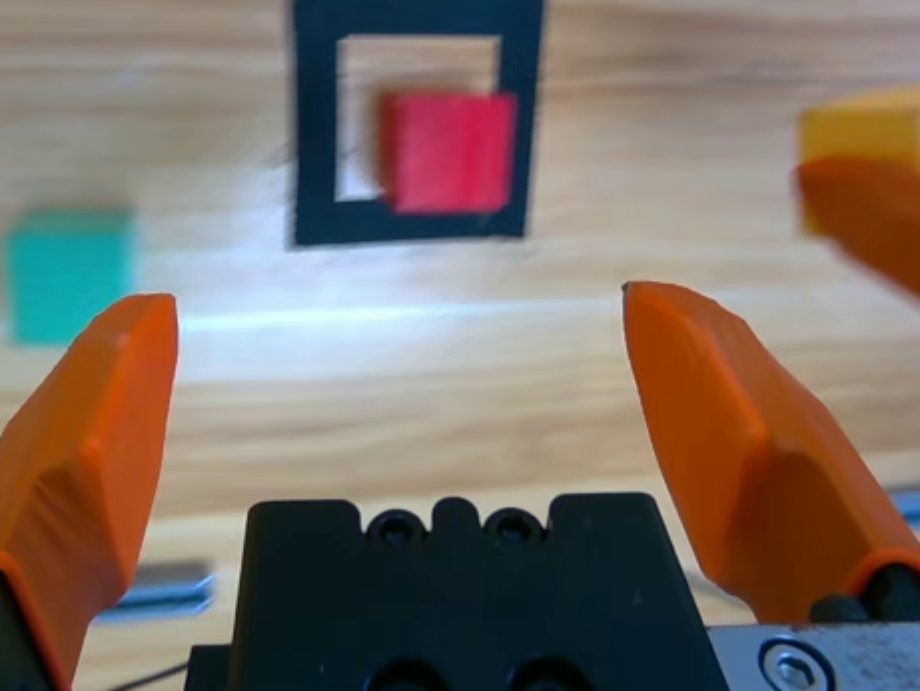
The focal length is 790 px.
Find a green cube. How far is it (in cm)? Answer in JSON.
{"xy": [66, 276], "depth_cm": 26.4}
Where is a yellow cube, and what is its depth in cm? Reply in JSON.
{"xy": [875, 130], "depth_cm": 20.4}
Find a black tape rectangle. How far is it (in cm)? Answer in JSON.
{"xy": [316, 118], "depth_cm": 30.5}
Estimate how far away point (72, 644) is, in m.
0.09
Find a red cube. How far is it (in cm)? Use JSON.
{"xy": [448, 150], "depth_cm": 27.7}
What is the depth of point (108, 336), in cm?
11.6
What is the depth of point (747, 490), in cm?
9.8
